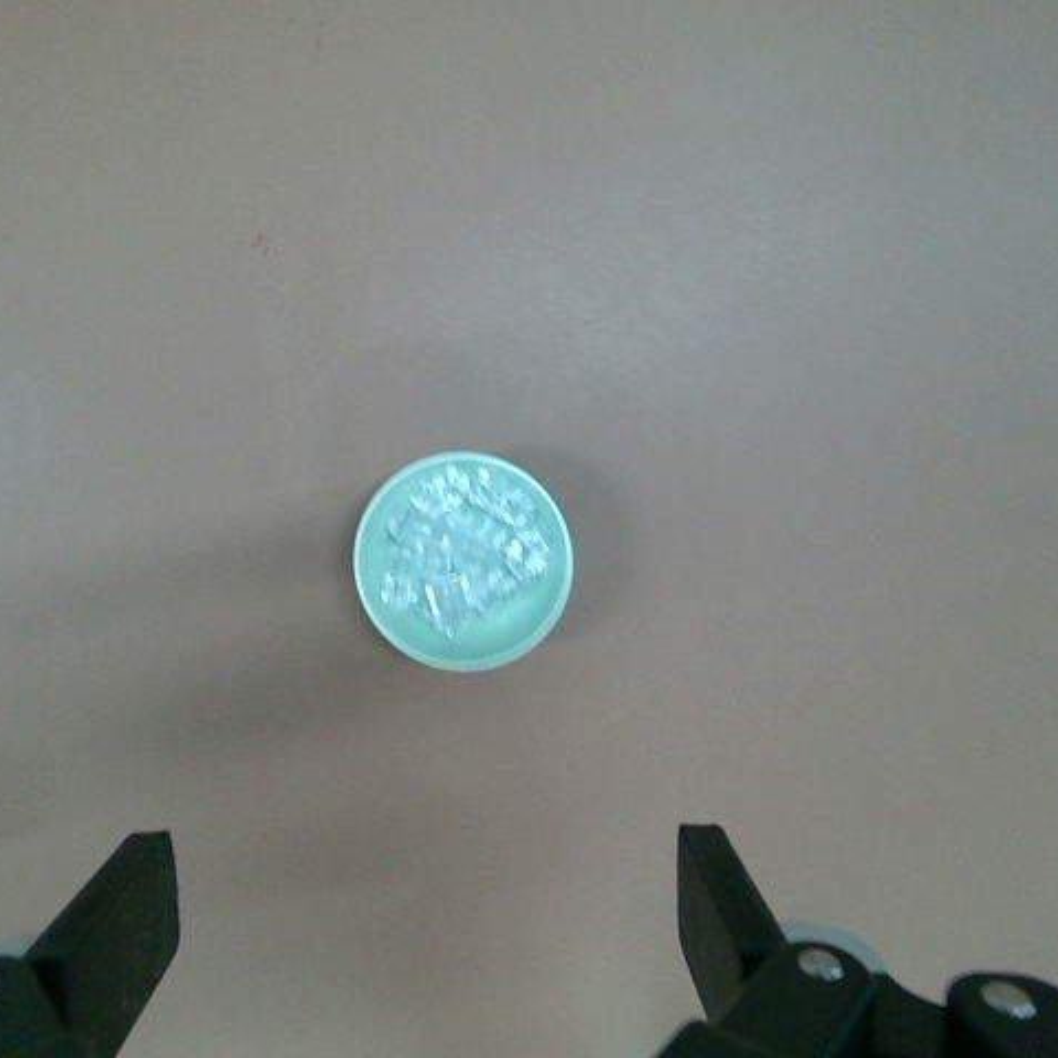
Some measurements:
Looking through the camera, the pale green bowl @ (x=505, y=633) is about 54.2 centimetres away.
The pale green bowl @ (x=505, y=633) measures 13.4 centimetres across.
